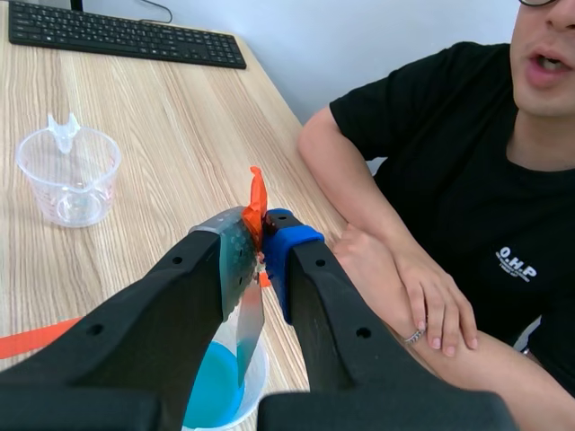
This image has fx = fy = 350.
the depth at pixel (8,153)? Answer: 43.7 centimetres.
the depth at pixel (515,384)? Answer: 40.3 centimetres.
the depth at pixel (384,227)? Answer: 50.4 centimetres.
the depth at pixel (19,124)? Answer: 47.1 centimetres.
